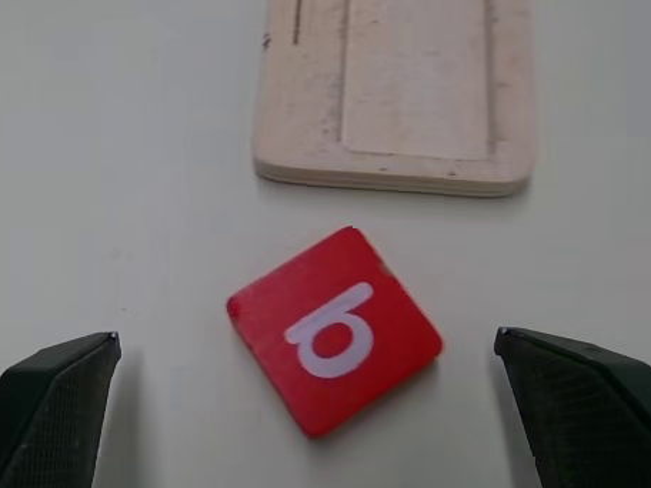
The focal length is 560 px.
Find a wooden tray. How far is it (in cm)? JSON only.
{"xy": [399, 79], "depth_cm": 12.7}
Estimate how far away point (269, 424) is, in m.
0.107
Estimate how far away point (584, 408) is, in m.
0.076
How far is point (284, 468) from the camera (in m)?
0.105
